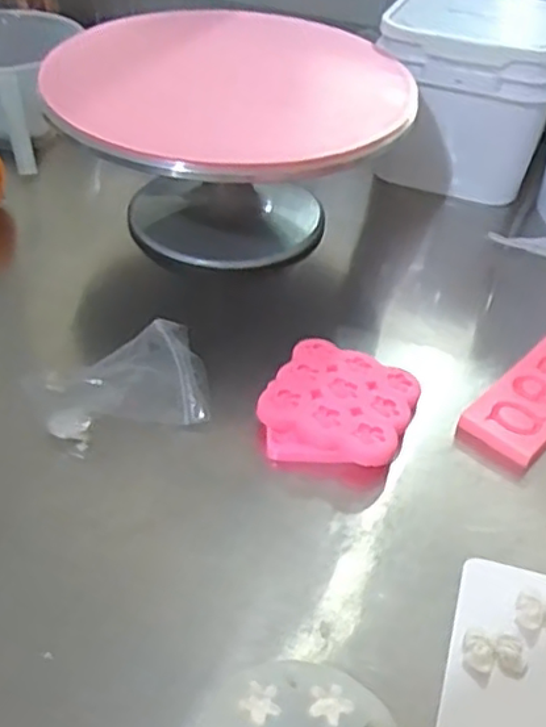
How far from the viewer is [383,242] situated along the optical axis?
0.798 metres

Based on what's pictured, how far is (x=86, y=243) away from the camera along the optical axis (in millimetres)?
790

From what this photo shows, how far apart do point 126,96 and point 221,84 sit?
3.80 inches

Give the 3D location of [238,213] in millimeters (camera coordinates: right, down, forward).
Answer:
(-31, -133, 672)

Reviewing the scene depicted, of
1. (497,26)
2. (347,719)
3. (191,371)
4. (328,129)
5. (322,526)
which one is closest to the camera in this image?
(347,719)

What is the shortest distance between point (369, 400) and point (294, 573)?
0.132 metres

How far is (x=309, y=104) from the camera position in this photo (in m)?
0.663

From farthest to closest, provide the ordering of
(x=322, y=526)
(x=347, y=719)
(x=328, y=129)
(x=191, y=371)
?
(x=328, y=129)
(x=191, y=371)
(x=322, y=526)
(x=347, y=719)

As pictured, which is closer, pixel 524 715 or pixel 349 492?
pixel 524 715

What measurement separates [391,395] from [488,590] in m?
0.150

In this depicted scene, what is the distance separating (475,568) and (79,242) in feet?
1.800

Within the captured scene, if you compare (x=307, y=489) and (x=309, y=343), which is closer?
(x=307, y=489)

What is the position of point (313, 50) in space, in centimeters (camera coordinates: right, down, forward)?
(3.7, -28.4, 69.5)

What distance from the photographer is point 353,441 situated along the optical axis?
0.466m

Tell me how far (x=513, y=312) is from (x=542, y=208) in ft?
0.409

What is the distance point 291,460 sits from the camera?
0.473m

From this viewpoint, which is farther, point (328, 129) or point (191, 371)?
point (328, 129)

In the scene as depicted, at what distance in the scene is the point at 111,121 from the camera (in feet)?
1.840

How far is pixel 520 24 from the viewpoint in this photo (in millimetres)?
731

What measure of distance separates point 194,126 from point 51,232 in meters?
0.225

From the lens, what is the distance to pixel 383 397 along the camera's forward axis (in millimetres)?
498

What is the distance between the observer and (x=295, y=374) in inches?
19.95

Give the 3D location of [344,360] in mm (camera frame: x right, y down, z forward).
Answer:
(50, -1, 523)
